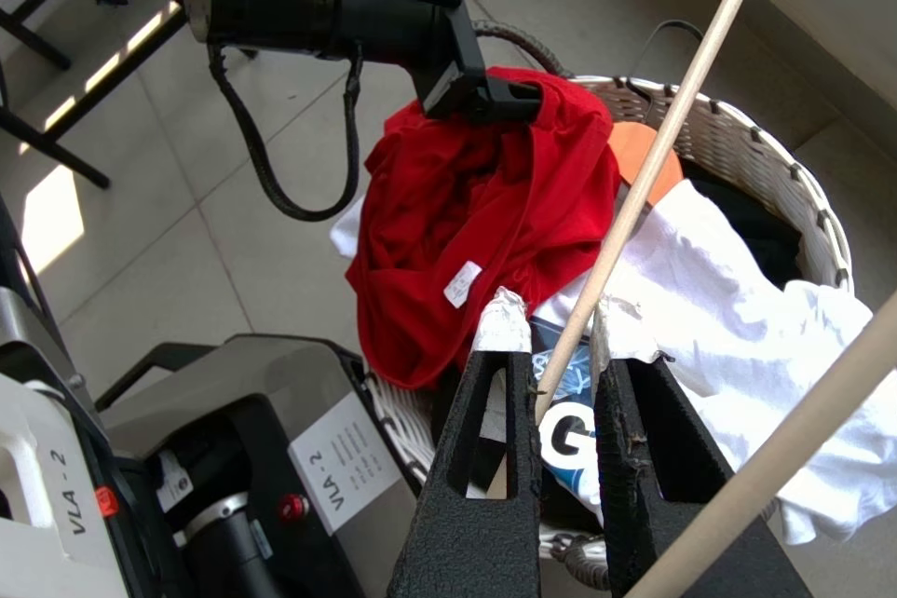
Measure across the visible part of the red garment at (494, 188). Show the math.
Actual size ≈ 21.7 cm
Opposite edges: (357, 295), (603, 104)
Apparent size = √((603 - 357)² + (295 - 104)²) = 311 px
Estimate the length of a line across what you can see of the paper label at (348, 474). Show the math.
Actual size ≈ 9.7 cm
Opposite edges: (318, 420), (366, 506)
Apparent size = √((366 - 318)² + (506 - 420)²) = 98 px
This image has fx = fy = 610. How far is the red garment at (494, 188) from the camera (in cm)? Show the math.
Depth = focal length · actual size / apparent size = 610 · 21.7 / 311 = 42.6 cm
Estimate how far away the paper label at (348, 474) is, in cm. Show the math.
Depth = focal length · actual size / apparent size = 610 · 9.7 / 98 = 60.4 cm
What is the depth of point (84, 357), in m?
1.11
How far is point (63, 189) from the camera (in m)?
1.25
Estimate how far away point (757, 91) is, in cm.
75.6
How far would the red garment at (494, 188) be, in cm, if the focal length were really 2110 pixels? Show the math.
Depth = focal length · actual size / apparent size = 2110 · 21.7 / 311 = 147.2 cm
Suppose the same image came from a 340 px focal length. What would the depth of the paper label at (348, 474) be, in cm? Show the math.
Depth = focal length · actual size / apparent size = 340 · 9.7 / 98 = 33.7 cm
